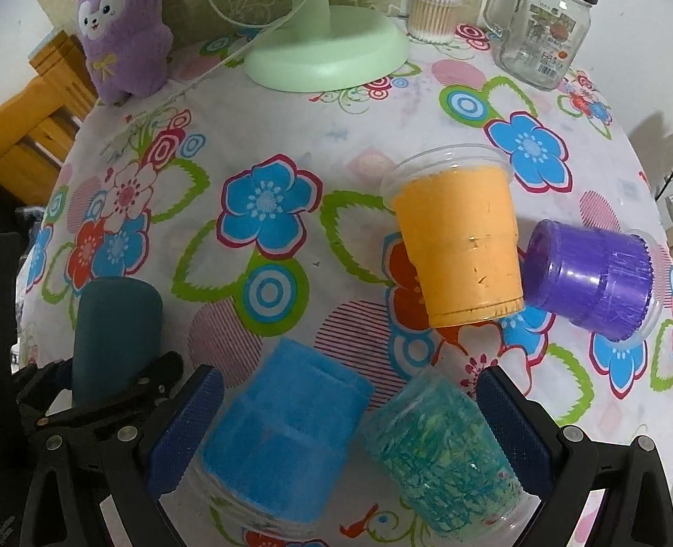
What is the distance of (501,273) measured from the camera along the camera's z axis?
12.7cm

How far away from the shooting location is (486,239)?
0.417ft

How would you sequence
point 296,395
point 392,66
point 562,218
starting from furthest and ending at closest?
1. point 392,66
2. point 562,218
3. point 296,395

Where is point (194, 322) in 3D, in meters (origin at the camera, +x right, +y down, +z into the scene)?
(-0.097, 0.032, 0.189)

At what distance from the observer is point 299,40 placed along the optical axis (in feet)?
0.778

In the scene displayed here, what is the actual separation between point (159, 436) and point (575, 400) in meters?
0.233

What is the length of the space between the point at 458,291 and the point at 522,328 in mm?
77

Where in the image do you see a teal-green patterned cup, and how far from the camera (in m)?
[443, 457], 0.101 m

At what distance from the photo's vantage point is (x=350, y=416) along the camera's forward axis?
0.121 m

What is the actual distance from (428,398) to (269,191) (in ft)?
0.563

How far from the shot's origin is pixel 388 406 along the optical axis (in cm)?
11.9

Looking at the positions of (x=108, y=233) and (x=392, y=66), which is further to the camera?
(x=392, y=66)

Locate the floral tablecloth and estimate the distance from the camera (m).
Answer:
(302,151), 0.220 m

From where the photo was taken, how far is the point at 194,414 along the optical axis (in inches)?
3.40

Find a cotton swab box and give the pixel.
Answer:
[433,8]

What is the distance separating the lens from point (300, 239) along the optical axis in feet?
0.650

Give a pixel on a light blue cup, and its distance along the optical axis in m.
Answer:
(288, 443), 0.107 m

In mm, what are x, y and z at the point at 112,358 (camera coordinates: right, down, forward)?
(-130, 48, 135)

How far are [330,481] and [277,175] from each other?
19.8cm

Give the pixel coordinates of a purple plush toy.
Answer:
(122, 33)

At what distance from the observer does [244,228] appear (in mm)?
205

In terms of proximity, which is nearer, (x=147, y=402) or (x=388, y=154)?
(x=147, y=402)

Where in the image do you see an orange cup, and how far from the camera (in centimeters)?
(460, 245), 13.0 centimeters
